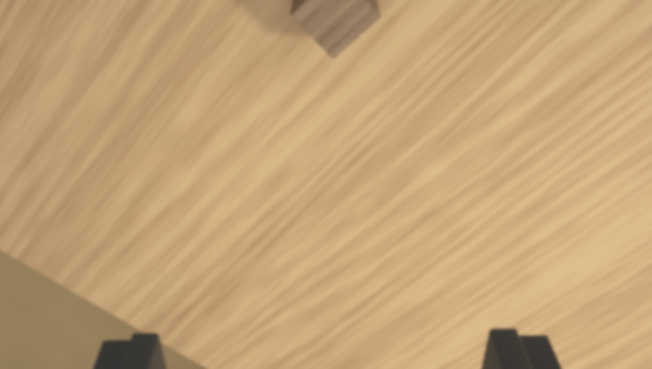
Do you think the spot at (x=148, y=145) or the cube near (x=335, y=6) is closer to the camera? The cube near (x=335, y=6).
Tell me how far into the scene the spot at (x=535, y=199) sits, measured from the camera. Round it. 0.43 metres.
Checking: how far is the spot at (x=79, y=48) from my camera right now? Round it. 0.37 metres.
From the camera's point of view, how much farther is the spot at (x=57, y=349) than the spot at (x=452, y=189)? Round it. 1.13 metres.
how far the spot at (x=365, y=183) from the cube near (x=335, y=6)
Round it. 0.14 metres.
Looking at this photo, what's the depth of the spot at (x=365, y=183)? Round it. 0.42 metres.
Compute the depth of the spot at (x=382, y=83) in camera coordinates. Round it. 0.38 metres.
